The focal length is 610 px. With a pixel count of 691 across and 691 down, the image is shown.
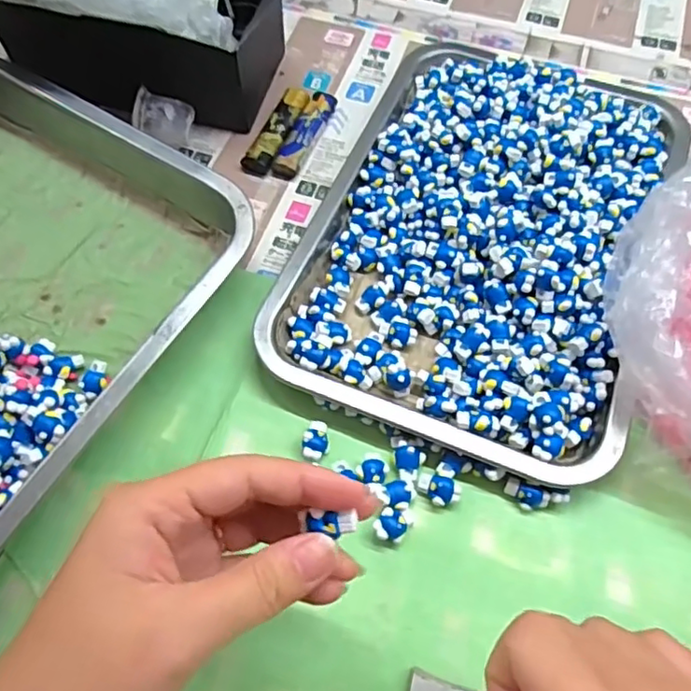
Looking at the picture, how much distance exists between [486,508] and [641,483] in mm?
81

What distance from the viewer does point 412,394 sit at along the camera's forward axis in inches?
13.70

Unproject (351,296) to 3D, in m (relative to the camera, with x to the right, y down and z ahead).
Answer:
(0.004, -0.031, 0.380)

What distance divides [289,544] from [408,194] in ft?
0.829

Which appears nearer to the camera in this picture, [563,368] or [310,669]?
[310,669]

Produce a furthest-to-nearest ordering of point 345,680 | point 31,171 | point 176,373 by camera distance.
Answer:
point 31,171
point 176,373
point 345,680

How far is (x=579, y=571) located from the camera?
0.303 m

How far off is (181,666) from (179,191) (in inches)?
11.31

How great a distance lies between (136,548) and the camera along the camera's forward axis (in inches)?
7.50

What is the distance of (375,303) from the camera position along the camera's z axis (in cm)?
36.8

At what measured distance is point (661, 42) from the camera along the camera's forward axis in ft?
1.638

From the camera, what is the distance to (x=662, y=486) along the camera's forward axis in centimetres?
31.2

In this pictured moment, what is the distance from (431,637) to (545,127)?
31.6 centimetres

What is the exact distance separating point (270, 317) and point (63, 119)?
0.676ft

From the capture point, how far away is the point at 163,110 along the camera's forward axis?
0.422m

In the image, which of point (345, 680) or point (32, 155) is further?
point (32, 155)

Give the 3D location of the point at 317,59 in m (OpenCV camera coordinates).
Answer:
(-0.023, -0.232, 0.491)

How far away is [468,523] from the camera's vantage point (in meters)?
0.315

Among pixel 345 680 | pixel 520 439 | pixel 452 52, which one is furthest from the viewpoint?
pixel 452 52

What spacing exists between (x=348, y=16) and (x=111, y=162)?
251 mm

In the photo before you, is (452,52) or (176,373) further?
(452,52)

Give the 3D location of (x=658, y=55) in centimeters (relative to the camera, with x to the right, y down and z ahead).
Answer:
(25.5, -23.6, 49.3)

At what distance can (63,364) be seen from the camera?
34.9 centimetres
